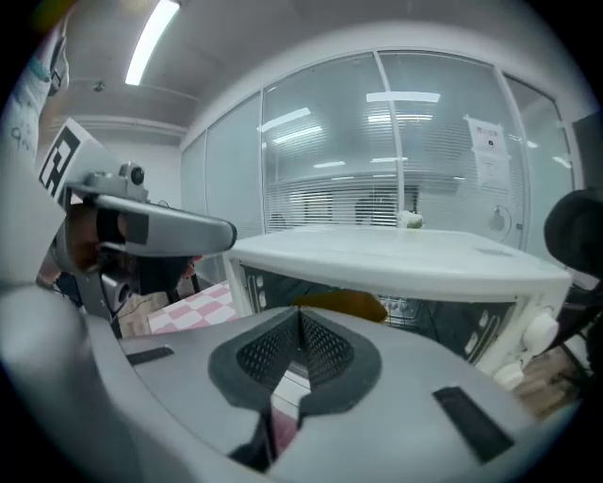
Estimate the real-world distance between point (180, 160) and point (350, 174). Reply in plain English.
The actual distance between point (180, 160) and point (350, 174) is close to 3.146 m.
Is point (350, 174) farther from the camera than point (272, 250), or is it the other way around? Reply in plain English.
As for point (350, 174) and point (272, 250), the farther away is point (350, 174).
Give me the range from the camera to point (239, 222). Reply in plain English.
From the viewpoint of this photo, point (239, 222) is 1.428 m away.
Estimate depth: point (214, 127). Reply in plain English.
The depth at point (214, 127) is 1.424 m.
Which sits further from the lens, point (180, 160) or point (301, 203)? Reply in plain English.
Depth comparison of point (301, 203) and point (180, 160): the farther is point (180, 160).
